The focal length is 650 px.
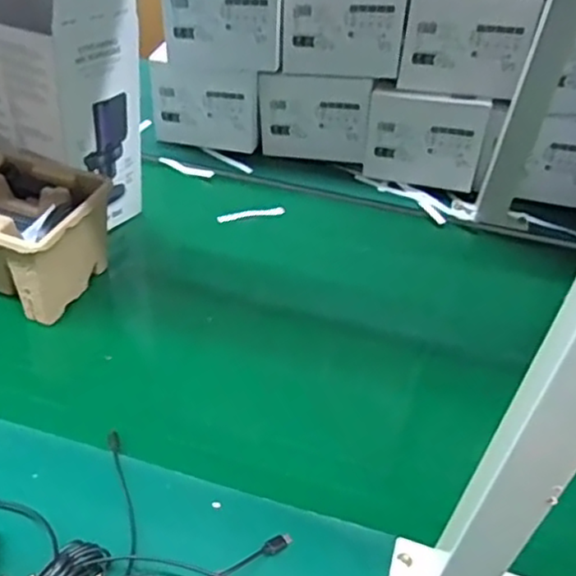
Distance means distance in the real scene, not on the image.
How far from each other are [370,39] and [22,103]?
434 millimetres

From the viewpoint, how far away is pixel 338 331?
73.0 cm

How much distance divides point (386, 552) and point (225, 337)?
333mm

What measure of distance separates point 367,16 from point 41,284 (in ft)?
1.724

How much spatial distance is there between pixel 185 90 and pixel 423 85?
1.040 ft

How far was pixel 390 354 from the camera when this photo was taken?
0.716 meters

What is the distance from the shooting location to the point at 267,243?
2.722 feet

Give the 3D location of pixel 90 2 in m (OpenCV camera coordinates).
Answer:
(-0.193, -0.271, 0.664)

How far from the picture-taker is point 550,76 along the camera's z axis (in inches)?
31.92

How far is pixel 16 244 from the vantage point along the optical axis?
59.7cm

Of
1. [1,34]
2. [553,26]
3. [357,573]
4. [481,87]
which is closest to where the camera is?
[357,573]

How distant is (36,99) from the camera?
0.691 metres

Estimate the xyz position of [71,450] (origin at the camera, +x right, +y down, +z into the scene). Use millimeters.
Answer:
(-184, 138, 531)

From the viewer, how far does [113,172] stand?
0.778 m

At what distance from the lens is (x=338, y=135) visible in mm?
945

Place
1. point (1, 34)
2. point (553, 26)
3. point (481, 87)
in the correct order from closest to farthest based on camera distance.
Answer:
1. point (1, 34)
2. point (553, 26)
3. point (481, 87)

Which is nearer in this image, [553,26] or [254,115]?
[553,26]

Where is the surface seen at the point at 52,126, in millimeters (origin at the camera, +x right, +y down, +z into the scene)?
(-250, -166, 701)

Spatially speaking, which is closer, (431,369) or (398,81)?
(431,369)

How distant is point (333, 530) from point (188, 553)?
11.8 cm

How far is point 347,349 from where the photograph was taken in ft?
2.401

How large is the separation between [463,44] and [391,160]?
157mm

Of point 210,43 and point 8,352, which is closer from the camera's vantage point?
point 8,352
